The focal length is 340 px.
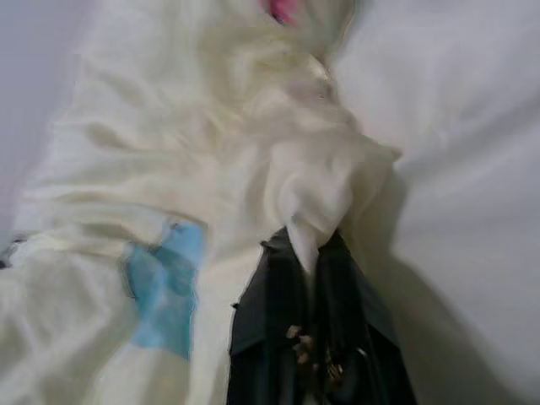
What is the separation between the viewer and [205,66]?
0.249 meters

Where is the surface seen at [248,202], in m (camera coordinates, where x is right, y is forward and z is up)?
(-0.008, 0.126, -0.001)

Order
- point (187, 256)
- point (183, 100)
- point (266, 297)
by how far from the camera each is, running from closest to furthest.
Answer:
point (266, 297)
point (187, 256)
point (183, 100)

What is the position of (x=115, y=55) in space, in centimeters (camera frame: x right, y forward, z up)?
(-12.9, 28.2, 11.8)

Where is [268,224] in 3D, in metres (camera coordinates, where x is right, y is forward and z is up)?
(-0.001, 0.117, -0.009)

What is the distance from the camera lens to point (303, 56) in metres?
0.250

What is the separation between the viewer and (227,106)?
264mm

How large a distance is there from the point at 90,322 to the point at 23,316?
0.032m

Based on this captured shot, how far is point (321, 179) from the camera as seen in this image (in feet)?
0.329

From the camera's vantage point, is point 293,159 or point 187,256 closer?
point 293,159

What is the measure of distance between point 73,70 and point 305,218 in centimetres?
30.2

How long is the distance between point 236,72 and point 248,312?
8.48 inches

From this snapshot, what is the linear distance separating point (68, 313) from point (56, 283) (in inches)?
0.72

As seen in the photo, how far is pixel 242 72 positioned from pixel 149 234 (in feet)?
0.444

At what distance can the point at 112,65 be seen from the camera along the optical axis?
0.285m

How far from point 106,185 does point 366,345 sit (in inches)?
9.20

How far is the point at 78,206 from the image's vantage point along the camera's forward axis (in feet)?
0.794

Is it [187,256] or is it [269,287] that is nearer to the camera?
[269,287]

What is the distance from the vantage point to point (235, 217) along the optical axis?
0.421 ft

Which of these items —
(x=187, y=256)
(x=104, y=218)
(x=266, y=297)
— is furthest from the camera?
(x=104, y=218)

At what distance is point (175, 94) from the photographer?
0.871 ft

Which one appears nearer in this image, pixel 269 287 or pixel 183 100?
pixel 269 287

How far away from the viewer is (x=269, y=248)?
0.278 feet
